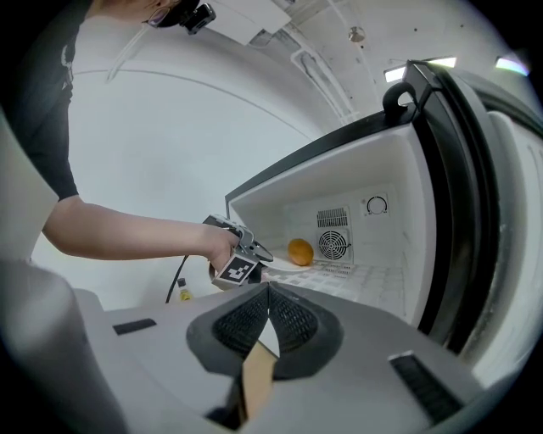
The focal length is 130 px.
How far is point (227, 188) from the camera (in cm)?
64.7
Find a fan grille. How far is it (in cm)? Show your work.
Location: (333, 246)
Endpoints: (319, 237), (345, 252)
Apparent span = sqrt((345 - 319)^2 + (252 - 237)^2) = 30 px
Actual span ≈ 7.9 cm
Depth = focal length * actual span / apparent span = 130 * 7.9 / 30 = 34.2 cm
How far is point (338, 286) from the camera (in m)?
0.192
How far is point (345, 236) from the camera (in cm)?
29.2
